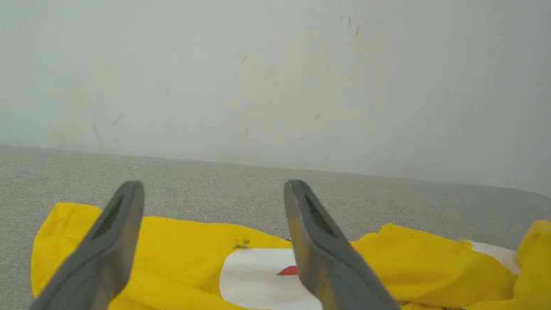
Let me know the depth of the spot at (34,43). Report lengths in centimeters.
The depth is 47.6 centimeters.
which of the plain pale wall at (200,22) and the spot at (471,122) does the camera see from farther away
I think the spot at (471,122).
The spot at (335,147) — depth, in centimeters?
69.4 centimeters or so.
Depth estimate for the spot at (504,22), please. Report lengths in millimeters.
Roughly 655 millimeters.
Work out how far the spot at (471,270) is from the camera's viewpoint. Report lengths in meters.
Its depth is about 0.294 meters.
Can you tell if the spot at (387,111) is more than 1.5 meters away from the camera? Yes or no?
No
